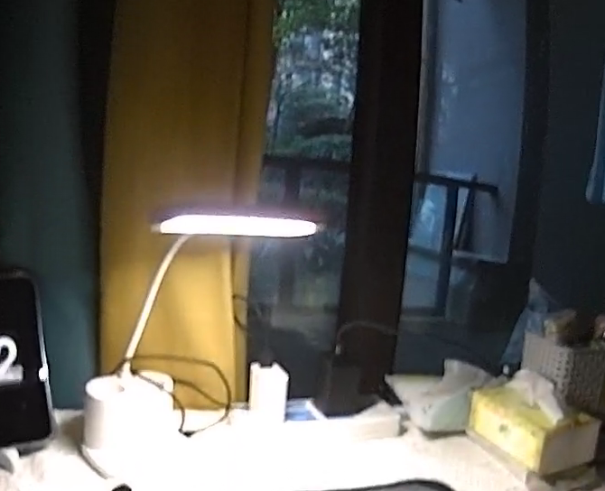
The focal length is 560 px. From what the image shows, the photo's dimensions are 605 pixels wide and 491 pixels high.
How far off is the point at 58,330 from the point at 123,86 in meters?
0.269

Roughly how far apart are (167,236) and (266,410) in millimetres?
204

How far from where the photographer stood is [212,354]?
1.910 feet

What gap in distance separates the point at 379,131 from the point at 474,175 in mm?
2036

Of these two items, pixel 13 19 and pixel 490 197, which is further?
pixel 490 197

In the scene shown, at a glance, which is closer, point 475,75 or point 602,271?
point 602,271

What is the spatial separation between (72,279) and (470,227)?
7.757 ft

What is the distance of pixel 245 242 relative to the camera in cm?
59.7

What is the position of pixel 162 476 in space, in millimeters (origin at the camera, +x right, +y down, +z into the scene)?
(-130, 209, 465)

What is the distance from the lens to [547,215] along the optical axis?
2.311 m

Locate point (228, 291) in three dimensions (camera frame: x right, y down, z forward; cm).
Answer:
(-7.6, 4.7, 56.6)

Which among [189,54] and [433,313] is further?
[433,313]

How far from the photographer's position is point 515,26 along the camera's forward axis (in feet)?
7.575

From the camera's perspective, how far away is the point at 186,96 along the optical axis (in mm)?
520

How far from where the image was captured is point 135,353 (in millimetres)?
561

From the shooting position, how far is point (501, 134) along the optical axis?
2461 millimetres

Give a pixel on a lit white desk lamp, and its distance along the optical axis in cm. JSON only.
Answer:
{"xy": [130, 417], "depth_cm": 49.0}

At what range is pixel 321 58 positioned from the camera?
0.764 m

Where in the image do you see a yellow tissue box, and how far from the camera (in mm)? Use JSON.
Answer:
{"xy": [527, 426], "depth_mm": 497}
